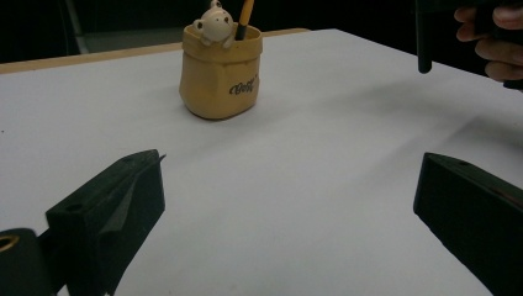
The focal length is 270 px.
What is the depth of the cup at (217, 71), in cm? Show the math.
True span: about 7.5 cm
Endpoints: (183, 69), (259, 74)
Span in pixels = sqrt((259 - 183)^2 + (74 - 69)^2) = 76 px
Distance = focal length * true span / span in pixels = 270 * 7.5 / 76 = 26.6 cm
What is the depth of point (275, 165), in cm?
22.7
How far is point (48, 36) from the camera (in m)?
1.38
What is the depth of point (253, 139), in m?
0.25
